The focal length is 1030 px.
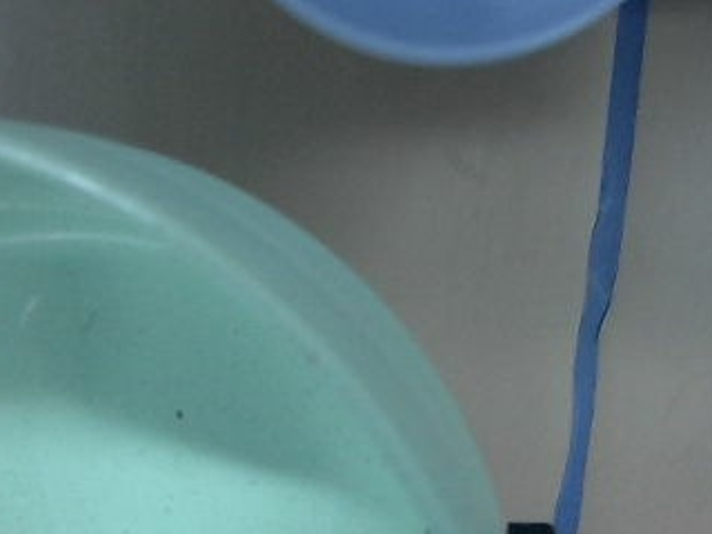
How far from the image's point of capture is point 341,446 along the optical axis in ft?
0.58

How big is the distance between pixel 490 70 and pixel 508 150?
28 mm

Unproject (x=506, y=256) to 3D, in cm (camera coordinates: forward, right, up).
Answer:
(36.2, 5.3, 0.4)

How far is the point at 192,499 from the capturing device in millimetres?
186

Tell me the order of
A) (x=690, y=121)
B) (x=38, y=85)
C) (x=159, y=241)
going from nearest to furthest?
(x=159, y=241) < (x=690, y=121) < (x=38, y=85)

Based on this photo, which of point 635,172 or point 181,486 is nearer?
point 181,486

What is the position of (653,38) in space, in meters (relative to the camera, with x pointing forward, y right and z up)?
(0.336, 0.099, 0.076)

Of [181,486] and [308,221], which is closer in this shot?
[181,486]

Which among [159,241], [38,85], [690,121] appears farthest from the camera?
[38,85]

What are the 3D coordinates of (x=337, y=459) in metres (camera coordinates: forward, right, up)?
(0.179, -0.003, -0.033)

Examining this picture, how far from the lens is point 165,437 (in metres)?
0.18

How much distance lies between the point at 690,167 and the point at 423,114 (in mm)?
93

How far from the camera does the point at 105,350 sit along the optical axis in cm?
18.2

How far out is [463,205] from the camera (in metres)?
0.36

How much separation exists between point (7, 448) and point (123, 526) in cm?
2.5

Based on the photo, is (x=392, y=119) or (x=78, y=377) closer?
(x=78, y=377)

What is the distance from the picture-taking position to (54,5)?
1.175 ft

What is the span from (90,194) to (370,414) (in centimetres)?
4.6

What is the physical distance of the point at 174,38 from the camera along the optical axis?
0.35m

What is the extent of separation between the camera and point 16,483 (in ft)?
0.62

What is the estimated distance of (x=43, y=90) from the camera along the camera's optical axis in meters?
0.37

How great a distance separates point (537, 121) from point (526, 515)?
14.9 cm

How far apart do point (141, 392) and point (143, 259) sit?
0.080 feet
